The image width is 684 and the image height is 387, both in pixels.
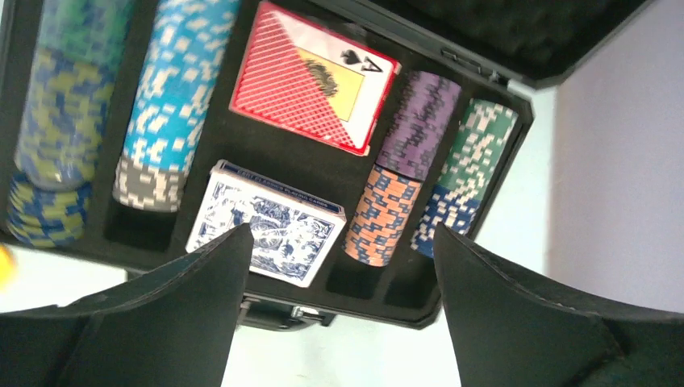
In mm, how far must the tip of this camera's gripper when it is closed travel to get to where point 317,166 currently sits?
98

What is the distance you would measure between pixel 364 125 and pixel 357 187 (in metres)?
0.04

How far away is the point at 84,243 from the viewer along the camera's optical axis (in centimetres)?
22.2

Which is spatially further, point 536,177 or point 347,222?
point 536,177

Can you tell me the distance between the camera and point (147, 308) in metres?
0.07

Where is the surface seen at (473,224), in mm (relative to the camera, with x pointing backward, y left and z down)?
(-277, -103, 25)

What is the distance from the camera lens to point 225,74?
8.27 inches

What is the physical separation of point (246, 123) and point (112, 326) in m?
0.18

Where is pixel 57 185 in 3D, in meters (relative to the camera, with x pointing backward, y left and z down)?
(-0.197, 0.165, -0.005)

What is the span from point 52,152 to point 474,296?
0.22m

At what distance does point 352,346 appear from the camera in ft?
1.16

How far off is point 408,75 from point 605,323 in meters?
0.21

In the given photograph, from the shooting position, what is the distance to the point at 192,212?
23.0cm

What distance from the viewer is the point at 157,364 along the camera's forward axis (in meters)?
0.07

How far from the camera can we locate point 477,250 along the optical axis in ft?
0.37

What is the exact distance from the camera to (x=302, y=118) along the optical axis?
0.22 metres

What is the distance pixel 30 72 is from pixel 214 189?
0.11m

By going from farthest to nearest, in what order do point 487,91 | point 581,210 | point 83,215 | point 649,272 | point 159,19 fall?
point 581,210 → point 649,272 → point 487,91 → point 83,215 → point 159,19

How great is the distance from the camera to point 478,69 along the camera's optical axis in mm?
244

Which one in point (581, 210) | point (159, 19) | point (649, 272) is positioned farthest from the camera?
point (581, 210)

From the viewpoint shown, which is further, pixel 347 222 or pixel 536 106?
pixel 536 106

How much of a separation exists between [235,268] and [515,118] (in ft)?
0.71

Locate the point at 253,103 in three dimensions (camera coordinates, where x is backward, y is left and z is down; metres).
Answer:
(-0.210, 0.055, -0.055)

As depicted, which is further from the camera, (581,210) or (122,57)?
(581,210)

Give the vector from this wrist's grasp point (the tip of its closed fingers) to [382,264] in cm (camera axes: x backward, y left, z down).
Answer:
(-10.6, -2.9, 3.5)

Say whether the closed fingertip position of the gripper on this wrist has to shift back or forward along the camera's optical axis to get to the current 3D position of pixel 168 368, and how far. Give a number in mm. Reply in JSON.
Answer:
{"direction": "back", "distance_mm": 69}

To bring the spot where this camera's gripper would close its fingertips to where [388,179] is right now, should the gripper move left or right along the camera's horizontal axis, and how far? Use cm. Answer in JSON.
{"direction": "right", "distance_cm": 3.1}
